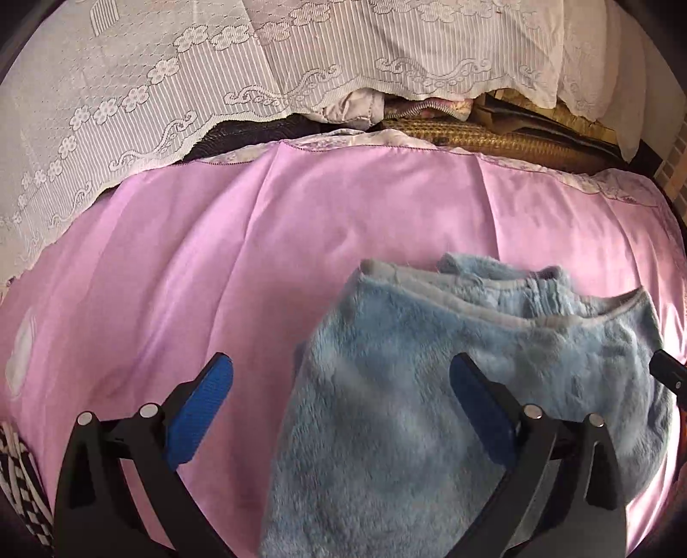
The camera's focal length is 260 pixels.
Operator: Is the spot at x=172, y=387 further away from the camera than the spot at x=302, y=446?
Robot: Yes
Operator: Estimate depth: the spot at x=307, y=378. Reply in plain English.
Robot: The camera is 13.1 cm from the spot at x=307, y=378.
Operator: Okay, how far behind the spot at x=308, y=471 does the spot at x=192, y=294 sit? Reply in plain English.
Robot: That's about 10.3 cm.
Operator: Along the viewing direction, how far away is the spot at x=269, y=257? Reply in plain English.
Robot: The spot at x=269, y=257 sits about 23.3 cm away.
Operator: Estimate the real-world distance between the spot at x=315, y=383 and the spot at x=172, y=387. Reply in plain English.
Robot: About 12.6 cm, straight-line.
Operator: So how far away from us is the spot at x=315, y=383 in this picture? Reply in plain English.
Robot: About 12.9 cm.
